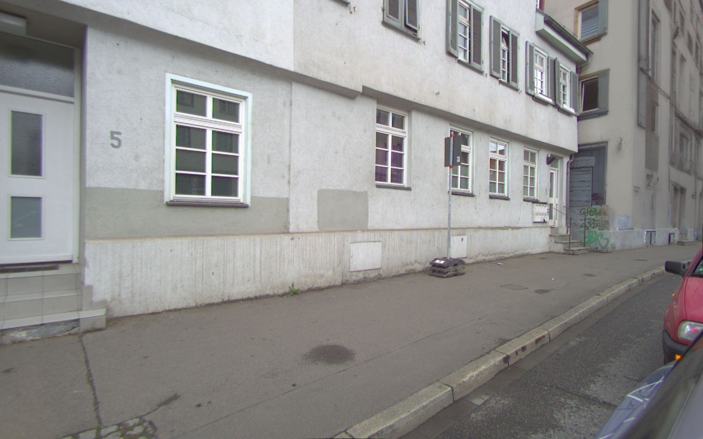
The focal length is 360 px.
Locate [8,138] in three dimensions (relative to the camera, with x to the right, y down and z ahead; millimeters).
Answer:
(-5150, -1127, 5527)

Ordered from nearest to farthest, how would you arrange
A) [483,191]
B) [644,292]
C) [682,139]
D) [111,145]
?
[111,145] → [644,292] → [483,191] → [682,139]

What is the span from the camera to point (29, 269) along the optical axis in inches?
178

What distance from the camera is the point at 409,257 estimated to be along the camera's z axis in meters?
7.83

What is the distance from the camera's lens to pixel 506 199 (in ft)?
35.1

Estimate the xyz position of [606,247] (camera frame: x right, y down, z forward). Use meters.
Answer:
(9.54, 1.13, 13.33)

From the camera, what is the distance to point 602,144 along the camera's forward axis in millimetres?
13369

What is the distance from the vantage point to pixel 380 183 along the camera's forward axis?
754 centimetres

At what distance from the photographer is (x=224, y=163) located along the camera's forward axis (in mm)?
5402

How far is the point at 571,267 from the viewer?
9.11m

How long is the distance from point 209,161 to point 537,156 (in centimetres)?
1092

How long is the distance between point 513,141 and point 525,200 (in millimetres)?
1848

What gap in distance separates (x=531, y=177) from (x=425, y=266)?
6.20 meters

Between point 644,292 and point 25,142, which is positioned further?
point 644,292

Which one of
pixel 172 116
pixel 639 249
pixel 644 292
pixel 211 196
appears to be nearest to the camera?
pixel 172 116

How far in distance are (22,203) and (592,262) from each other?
1232 cm

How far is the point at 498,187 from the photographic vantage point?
10677 millimetres

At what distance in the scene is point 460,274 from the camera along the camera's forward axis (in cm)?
769

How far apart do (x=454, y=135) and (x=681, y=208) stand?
52.3 ft

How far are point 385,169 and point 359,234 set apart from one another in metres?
1.82

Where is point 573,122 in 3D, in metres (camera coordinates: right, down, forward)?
(8.25, -3.27, 13.22)

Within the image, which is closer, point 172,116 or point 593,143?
point 172,116

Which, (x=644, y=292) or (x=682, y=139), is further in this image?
(x=682, y=139)
